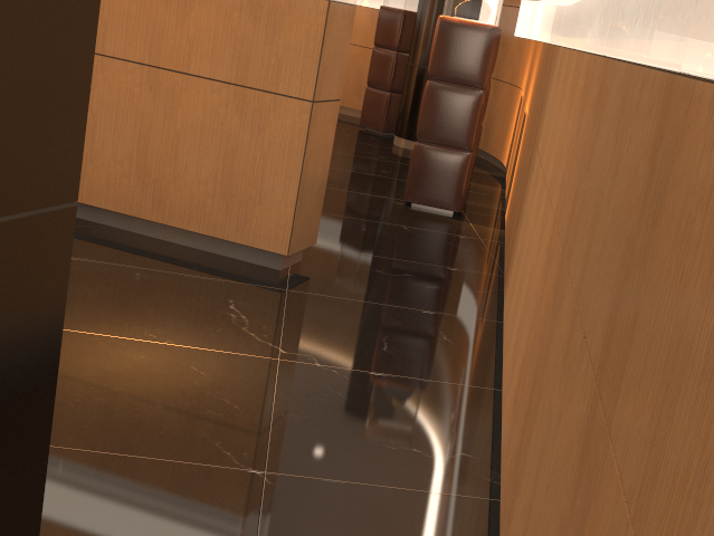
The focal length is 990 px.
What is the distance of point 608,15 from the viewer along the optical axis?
269 centimetres

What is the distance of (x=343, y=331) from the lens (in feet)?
15.1

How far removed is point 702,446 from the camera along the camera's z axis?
2.99ft

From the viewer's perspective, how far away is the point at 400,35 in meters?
11.6

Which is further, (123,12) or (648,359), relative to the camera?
(123,12)

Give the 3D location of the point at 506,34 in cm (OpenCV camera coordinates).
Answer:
(169, -265, 1106)

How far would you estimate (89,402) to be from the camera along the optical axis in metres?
3.44

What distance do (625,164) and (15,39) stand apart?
1138mm

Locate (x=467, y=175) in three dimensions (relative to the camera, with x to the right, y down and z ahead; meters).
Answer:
(0.86, -0.72, 7.69)

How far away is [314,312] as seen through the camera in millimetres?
4800

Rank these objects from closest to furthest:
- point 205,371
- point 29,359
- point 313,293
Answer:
point 29,359 → point 205,371 → point 313,293

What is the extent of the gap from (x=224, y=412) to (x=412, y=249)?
121 inches

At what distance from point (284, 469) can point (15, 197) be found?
1.50 m

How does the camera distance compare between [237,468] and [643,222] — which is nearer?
[643,222]

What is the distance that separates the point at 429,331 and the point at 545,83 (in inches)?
63.4

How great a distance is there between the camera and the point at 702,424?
0.93 metres

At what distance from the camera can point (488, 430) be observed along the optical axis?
3.75 metres

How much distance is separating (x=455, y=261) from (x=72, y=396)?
10.8ft

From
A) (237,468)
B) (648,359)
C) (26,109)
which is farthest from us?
(237,468)

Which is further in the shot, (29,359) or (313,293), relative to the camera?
(313,293)

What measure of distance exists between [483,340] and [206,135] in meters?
1.84

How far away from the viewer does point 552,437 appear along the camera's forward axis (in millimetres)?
2038

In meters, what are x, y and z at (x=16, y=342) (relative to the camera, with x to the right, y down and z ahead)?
(-0.70, 0.15, 2.11)
